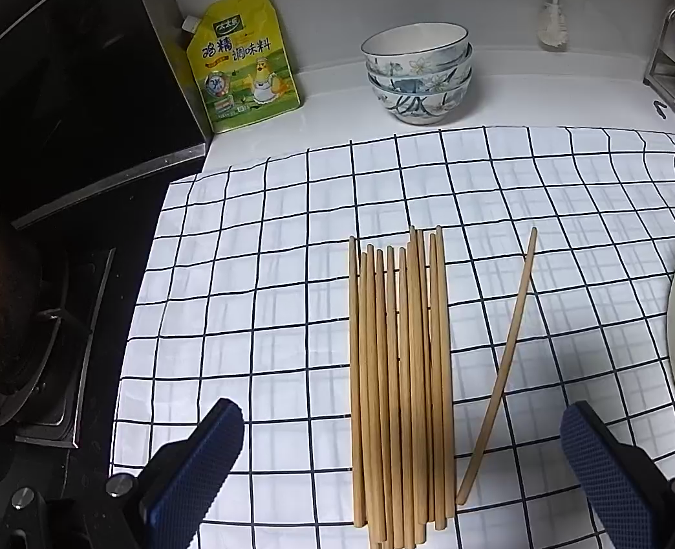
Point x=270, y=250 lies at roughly 369 millimetres from the camera.
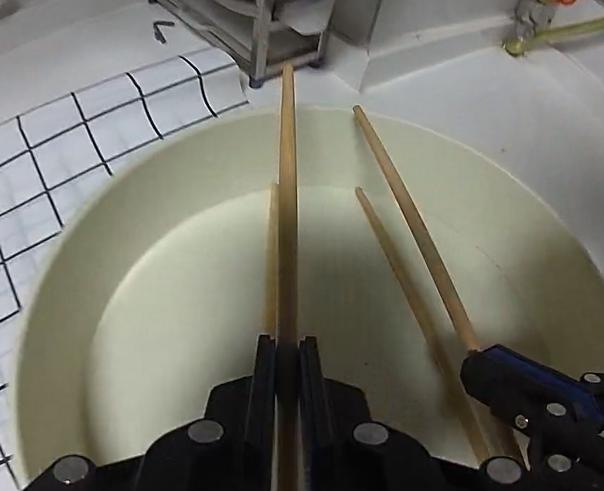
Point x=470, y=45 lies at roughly 456 millimetres from the camera.
